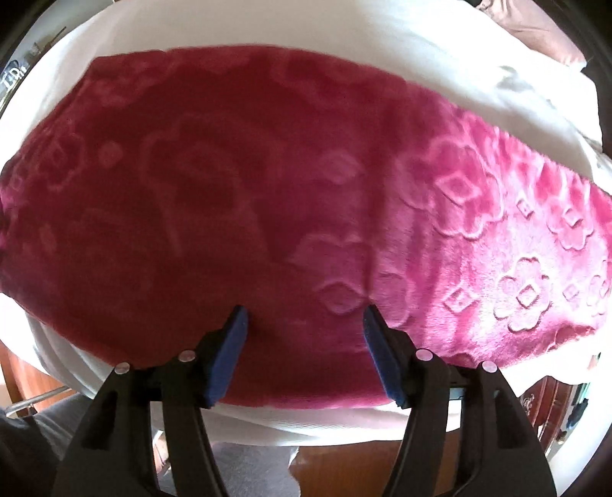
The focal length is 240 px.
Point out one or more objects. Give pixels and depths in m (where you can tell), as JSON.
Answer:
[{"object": "pants", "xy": [267, 190], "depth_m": 0.132}, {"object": "pinkish cloth", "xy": [536, 27]}]

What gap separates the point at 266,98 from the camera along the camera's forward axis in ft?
0.431

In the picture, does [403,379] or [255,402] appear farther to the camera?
[255,402]

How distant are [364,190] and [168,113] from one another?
0.146m

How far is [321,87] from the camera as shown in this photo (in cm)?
13.7

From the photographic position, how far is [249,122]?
0.130 metres

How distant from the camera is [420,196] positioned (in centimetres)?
14.1

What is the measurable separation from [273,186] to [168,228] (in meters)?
0.067

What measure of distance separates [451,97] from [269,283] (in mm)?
239

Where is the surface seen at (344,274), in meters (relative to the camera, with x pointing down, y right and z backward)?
(0.012, 0.023, -0.136)

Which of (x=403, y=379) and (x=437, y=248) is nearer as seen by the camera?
(x=403, y=379)

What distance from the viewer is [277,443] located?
0.136m

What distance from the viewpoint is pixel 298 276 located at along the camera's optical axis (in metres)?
0.134

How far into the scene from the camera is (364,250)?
0.137m

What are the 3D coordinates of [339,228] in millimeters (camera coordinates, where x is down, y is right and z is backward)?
(-15, 21, -136)

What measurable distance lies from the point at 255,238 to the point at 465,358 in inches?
7.05

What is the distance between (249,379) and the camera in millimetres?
128
